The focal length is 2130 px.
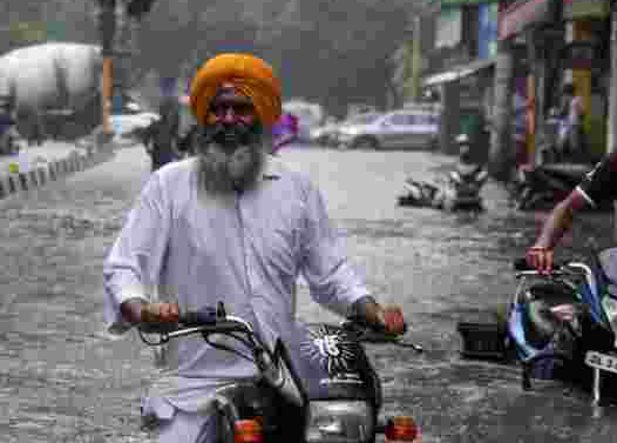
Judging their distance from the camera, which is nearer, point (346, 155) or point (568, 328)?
point (568, 328)

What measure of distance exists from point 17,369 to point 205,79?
346cm

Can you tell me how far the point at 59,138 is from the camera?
71.4 m

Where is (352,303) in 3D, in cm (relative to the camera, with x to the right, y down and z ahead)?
(14, 26, 684)

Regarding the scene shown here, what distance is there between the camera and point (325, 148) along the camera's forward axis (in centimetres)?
6839

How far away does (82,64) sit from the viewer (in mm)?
70376

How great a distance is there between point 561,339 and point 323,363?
3190mm

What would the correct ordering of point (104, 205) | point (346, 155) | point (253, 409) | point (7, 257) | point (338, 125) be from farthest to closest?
point (338, 125)
point (346, 155)
point (104, 205)
point (7, 257)
point (253, 409)

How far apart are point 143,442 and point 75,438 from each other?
0.86 ft

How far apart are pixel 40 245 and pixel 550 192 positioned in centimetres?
977

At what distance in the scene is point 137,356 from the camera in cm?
1062

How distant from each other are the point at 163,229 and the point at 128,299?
0.50 meters

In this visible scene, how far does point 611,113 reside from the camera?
23.1m

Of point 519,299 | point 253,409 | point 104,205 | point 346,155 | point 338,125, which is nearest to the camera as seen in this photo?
point 253,409

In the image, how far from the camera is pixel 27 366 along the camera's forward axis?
1009 cm

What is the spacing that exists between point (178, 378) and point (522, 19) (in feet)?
95.8

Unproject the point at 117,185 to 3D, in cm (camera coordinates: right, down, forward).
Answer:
(-306, -58, 3410)

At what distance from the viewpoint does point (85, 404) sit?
8886 millimetres

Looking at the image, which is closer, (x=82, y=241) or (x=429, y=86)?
(x=82, y=241)

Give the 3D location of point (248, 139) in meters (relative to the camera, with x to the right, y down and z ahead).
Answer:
(-0.20, -0.27, 6.93)

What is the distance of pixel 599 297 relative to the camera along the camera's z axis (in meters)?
9.28

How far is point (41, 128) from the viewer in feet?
211

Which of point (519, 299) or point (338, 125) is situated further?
point (338, 125)
